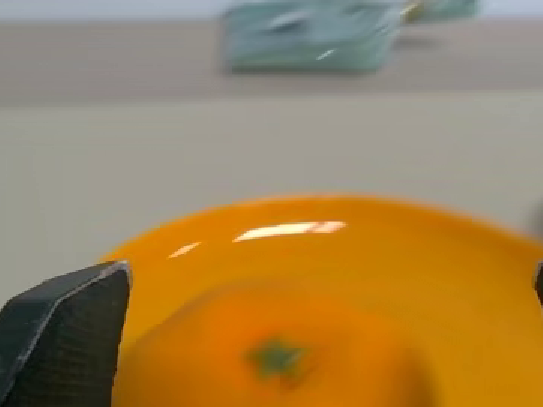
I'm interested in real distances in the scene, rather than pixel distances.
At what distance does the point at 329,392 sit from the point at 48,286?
0.172ft

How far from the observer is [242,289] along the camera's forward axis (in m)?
0.128

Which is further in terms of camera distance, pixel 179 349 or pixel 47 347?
pixel 179 349

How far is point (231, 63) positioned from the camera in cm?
43.1

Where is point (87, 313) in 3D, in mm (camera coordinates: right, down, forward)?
(-26, 15, 82)

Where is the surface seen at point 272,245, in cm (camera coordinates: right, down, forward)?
(0.0, 1.6, 22.1)

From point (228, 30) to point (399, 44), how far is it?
145mm

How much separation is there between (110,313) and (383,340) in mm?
57

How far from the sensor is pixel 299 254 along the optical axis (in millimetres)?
222

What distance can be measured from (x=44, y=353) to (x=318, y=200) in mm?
174

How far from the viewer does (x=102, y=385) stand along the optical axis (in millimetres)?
86

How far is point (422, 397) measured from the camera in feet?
0.382

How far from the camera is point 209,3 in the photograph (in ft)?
1.757

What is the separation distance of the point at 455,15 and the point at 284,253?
33.6 centimetres

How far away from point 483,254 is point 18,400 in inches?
7.66

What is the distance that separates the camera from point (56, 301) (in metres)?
0.074

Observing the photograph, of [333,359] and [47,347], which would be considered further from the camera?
[333,359]

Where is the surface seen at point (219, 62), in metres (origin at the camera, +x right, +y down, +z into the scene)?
(-0.037, -0.102, 0.435)

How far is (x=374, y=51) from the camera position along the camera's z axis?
0.441 m

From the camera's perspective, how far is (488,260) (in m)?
0.222
